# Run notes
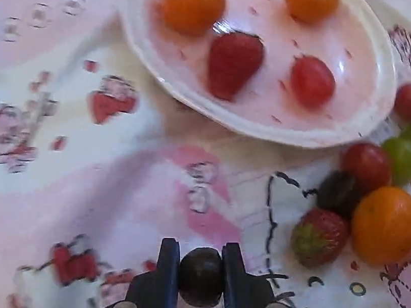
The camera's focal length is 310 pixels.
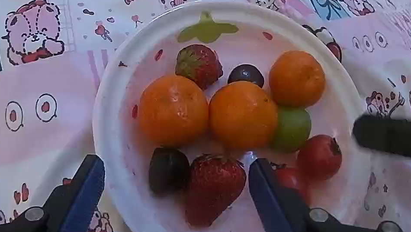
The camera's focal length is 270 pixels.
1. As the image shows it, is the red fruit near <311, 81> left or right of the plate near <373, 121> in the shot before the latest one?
left
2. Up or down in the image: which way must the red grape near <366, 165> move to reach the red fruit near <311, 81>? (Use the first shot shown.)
up
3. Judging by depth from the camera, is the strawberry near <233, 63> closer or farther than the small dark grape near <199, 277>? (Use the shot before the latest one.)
farther
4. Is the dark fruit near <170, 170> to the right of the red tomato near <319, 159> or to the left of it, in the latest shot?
left
